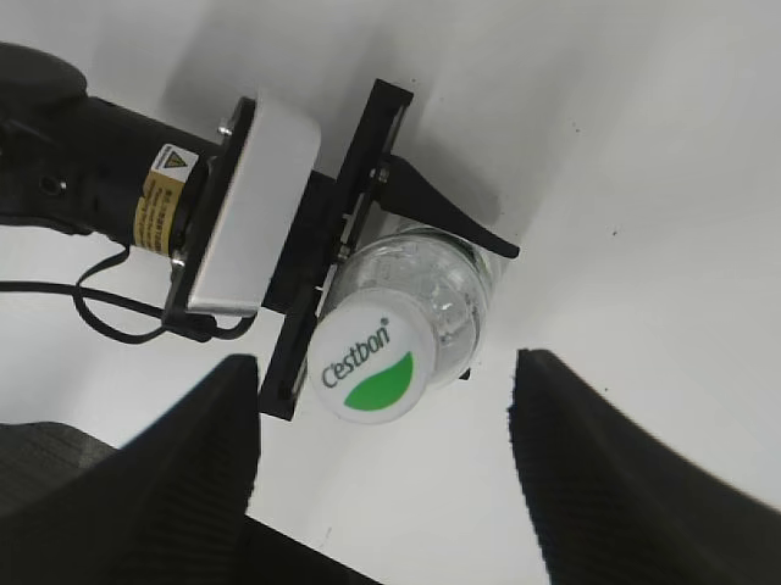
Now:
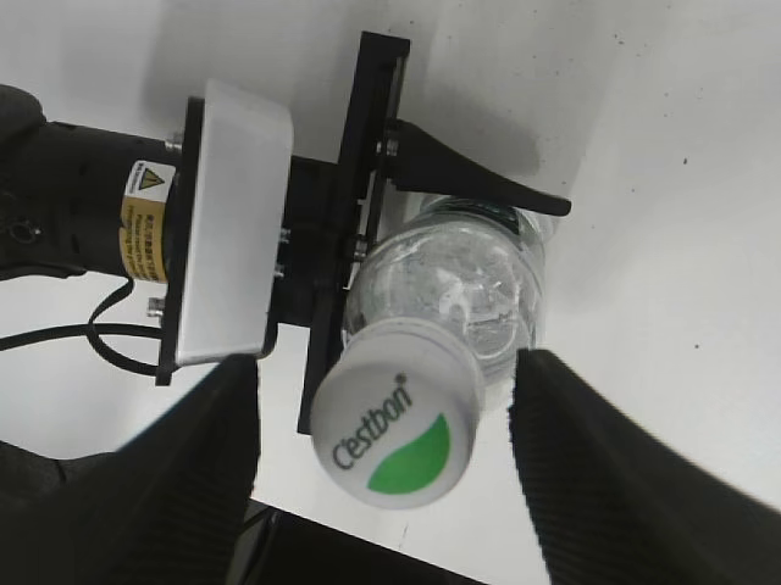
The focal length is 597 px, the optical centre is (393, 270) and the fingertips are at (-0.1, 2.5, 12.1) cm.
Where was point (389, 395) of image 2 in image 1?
[373, 332]
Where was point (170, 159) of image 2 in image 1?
[194, 147]
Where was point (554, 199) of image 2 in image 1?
[507, 244]
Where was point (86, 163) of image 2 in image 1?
[120, 137]
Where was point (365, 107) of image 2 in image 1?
[367, 141]
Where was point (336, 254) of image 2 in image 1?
[324, 252]
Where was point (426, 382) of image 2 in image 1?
[402, 326]
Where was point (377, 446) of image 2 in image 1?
[357, 371]
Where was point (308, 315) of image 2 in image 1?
[288, 301]
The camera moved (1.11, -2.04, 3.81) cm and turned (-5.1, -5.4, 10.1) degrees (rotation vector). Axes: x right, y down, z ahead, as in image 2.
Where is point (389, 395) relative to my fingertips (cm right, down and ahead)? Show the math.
Same point in image 1: (373, 332)
Lens distortion: small
Corrected for the turn = (373, 332) rotated by (5.1, 5.4, -10.1) degrees = (436, 277)
Parallax in y = 277 - 395 = -118 px
Pixels from centre = 277 - 270 = 7 px
Depth = (focal length * move down - pixels from centre * move ahead) / parallax = (597 * (-2.04) - 7 * 3.81) / (-118) = (-1217.88 - 26.67) / (-118) = -1244.55 / (-118) = 10.5 cm
Right of the camera = (x - centre x) * depth / focal length = (389 - 393) * 10.5 / 597 = -0.1 cm
Down from the camera = (y - centre y) * depth / focal length = (395 - 270) * 10.5 / 597 = 2.2 cm
From the fingertips = (right, down, depth) - fingertips = (-0.1, 2.2, 10.5) - (-0.1, 2.5, 12.1) = (0.0, -0.3, -1.6) cm
Would the fingertips close on that exact spot? yes
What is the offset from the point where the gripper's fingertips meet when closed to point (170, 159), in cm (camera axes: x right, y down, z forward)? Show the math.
Same point in image 1: (194, 147)
Lens distortion: small
Corrected for the turn = (194, 147) rotated by (5.1, 5.4, -10.1) degrees = (229, 127)
Parallax in x = 229 - 170 = 59 px
Pixels from centre = 229 - 393 = -164 px
Depth = (focal length * move right - pixels from centre * move ahead) / parallax = (597 * 1.11 - (-164) * 3.81) / 59 = (662.67 - (-624.84)) / 59 = 1287.51 / 59 = 21.8 cm
Right of the camera = (x - centre x) * depth / focal length = (170 - 393) * 21.8 / 597 = -8.1 cm
Down from the camera = (y - centre y) * depth / focal length = (159 - 270) * 21.8 / 597 = -4.1 cm
From the fingertips = (right, down, depth) - fingertips = (-8.1, -4.1, 21.8) - (-0.1, 2.5, 12.1) = (-8.0, -6.6, 9.7) cm
Would the fingertips close on that exact spot? no
